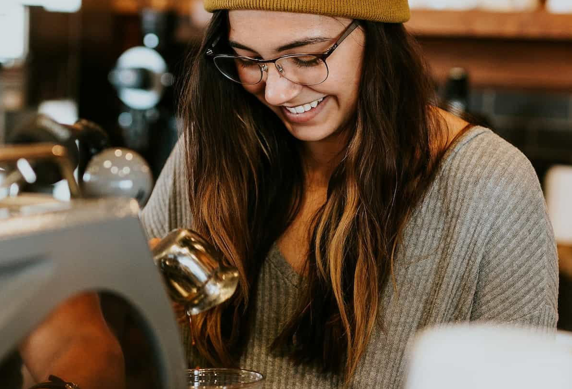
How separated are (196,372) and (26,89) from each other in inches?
80.0

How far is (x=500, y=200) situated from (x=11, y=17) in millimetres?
1847

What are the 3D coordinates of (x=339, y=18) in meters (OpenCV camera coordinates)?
(0.07, -0.22, 1.18)

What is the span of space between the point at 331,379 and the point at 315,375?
0.07 ft

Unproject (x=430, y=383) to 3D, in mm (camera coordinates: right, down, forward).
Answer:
(69, 90, 452)

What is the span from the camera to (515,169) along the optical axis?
1226 millimetres

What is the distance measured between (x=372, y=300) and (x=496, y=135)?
0.96 ft

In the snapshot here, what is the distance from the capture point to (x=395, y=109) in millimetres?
1230

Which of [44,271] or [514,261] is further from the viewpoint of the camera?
[514,261]

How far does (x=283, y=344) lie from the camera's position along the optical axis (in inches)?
50.4

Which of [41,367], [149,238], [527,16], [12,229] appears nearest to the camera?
[12,229]

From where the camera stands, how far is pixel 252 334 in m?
1.33

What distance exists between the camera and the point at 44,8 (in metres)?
2.71

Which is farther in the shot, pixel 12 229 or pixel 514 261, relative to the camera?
pixel 514 261

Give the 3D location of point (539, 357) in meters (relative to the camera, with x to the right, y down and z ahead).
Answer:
(0.12, 0.08, 0.45)

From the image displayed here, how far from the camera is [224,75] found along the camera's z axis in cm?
132

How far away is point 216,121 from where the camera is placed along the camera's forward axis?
1331 mm

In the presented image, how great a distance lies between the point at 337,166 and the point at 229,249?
0.61 ft

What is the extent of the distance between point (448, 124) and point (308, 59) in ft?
0.83

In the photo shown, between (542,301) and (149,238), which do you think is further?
(149,238)

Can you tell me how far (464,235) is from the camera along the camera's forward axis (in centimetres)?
124

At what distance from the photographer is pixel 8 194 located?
79 centimetres

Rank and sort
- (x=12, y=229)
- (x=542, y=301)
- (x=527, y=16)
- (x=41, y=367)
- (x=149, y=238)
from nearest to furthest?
(x=12, y=229) < (x=41, y=367) < (x=542, y=301) < (x=149, y=238) < (x=527, y=16)
